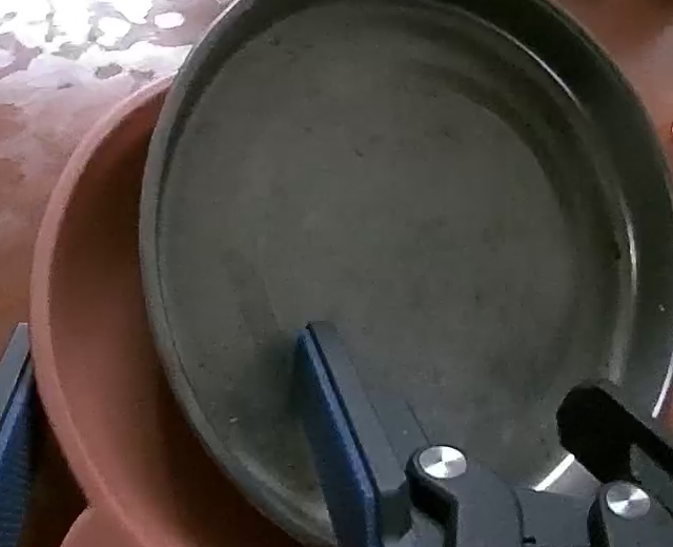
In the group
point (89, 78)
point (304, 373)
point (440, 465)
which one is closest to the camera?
point (440, 465)

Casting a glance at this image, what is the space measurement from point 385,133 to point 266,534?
3.55 inches

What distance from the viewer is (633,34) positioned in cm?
32.7

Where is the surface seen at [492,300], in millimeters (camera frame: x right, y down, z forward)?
(37, 7, 149)

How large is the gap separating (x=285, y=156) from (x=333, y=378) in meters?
0.054

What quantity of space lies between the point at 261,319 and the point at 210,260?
15mm

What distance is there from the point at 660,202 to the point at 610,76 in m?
0.035

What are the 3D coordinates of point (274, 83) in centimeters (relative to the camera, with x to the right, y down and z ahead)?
(-1.3, -4.1, 13.7)

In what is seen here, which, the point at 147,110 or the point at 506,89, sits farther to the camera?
the point at 506,89

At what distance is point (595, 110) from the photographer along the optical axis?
0.520 ft

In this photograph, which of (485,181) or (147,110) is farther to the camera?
(485,181)

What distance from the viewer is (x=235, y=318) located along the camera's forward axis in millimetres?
124

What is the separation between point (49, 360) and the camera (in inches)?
3.77

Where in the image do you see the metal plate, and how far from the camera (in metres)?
[409, 216], 0.146 metres

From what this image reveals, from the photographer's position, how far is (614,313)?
0.156 meters

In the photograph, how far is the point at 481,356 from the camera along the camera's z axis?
14.5cm

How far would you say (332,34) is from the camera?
14.3 centimetres

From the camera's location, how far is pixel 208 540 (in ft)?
0.349
